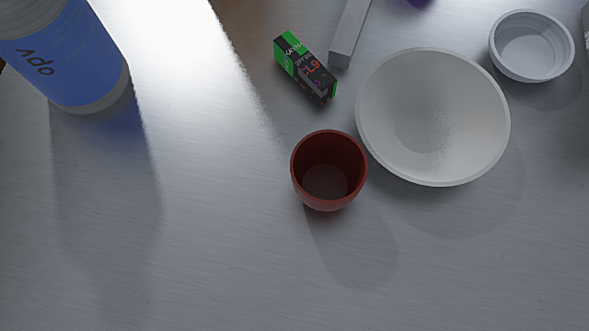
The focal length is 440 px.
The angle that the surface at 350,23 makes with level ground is 0°.
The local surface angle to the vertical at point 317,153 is 12°.
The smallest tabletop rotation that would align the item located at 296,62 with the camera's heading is 38°.
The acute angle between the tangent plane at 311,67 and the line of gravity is 90°.
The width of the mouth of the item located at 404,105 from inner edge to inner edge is 0.11 metres.
